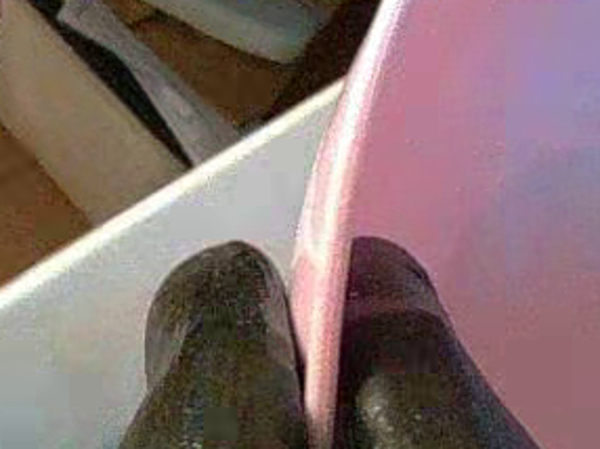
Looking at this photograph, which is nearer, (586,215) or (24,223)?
(586,215)

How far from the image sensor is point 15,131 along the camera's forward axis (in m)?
0.985

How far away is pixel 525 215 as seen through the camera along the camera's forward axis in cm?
13.0

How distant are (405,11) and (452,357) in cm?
3.1

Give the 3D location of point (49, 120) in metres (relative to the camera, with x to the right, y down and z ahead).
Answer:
(-0.276, -0.114, 0.916)

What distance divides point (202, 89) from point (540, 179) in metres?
0.698

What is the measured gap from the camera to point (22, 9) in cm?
85.0

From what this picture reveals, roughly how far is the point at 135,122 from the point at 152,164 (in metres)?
0.044

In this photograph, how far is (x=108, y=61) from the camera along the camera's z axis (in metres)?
0.815

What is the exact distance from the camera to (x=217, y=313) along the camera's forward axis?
7.2cm

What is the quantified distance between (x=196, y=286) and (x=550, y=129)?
7.0cm

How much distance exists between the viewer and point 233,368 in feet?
0.221

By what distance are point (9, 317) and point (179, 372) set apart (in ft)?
0.229

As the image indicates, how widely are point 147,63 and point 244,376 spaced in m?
0.761

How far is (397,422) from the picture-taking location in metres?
0.066

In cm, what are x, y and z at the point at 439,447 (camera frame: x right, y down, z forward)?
(1.0, 1.7, 6.3)

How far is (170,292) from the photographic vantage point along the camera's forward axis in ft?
0.273

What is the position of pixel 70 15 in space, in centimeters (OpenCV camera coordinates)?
(-22.1, -20.1, 80.2)

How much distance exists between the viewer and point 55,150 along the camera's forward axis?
941 mm
